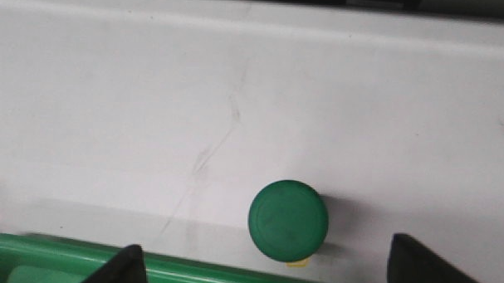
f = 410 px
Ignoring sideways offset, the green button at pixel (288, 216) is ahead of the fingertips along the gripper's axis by eight centimetres.
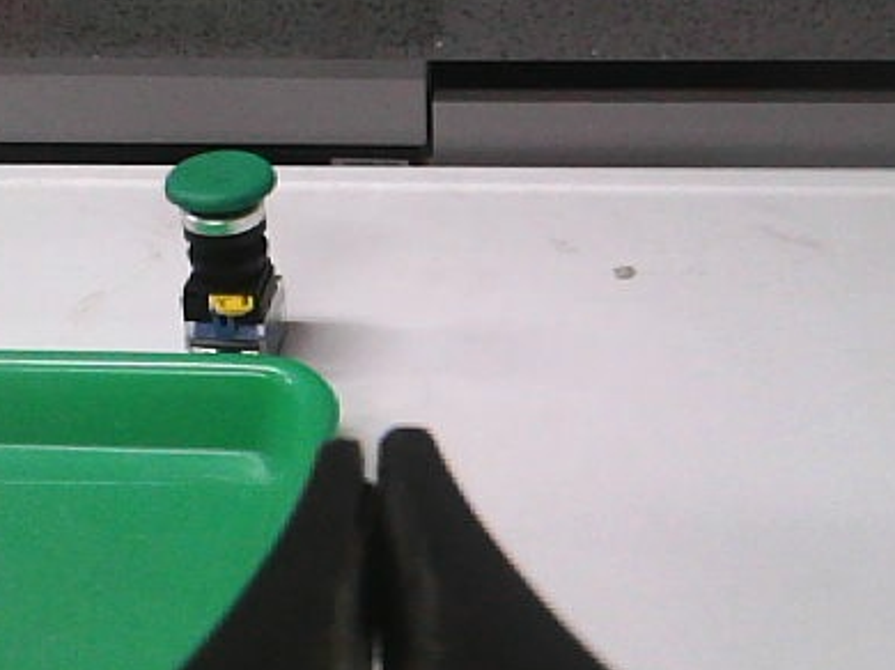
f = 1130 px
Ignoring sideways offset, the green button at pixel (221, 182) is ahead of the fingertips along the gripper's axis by twenty-six centimetres.
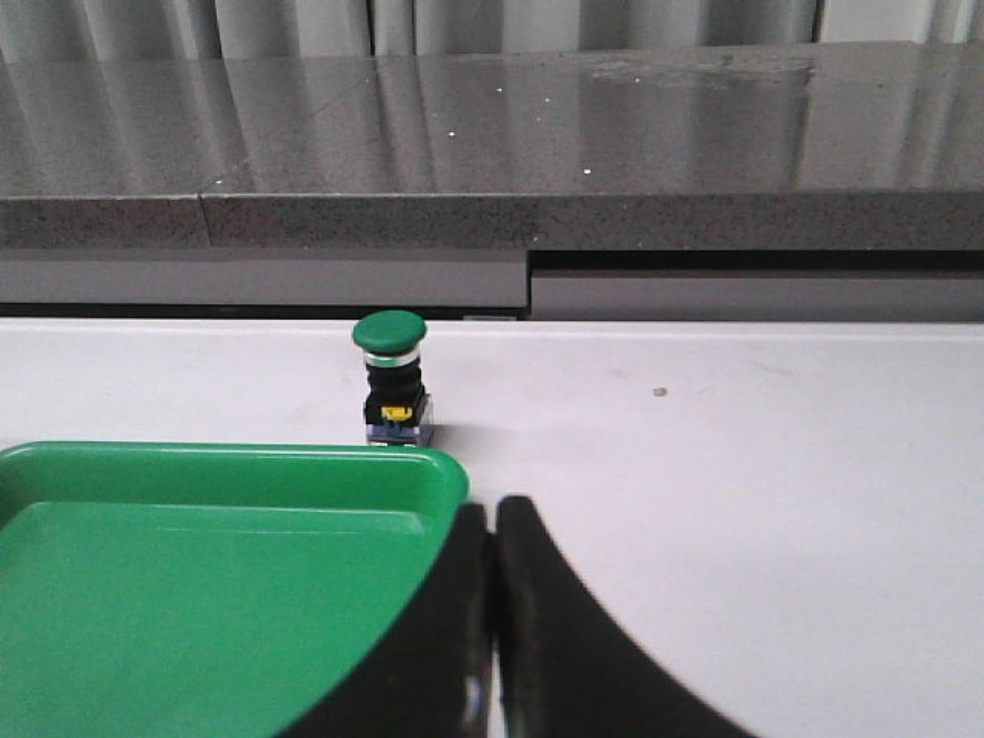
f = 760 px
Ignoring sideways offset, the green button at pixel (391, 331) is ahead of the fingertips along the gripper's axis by twenty-seven centimetres.
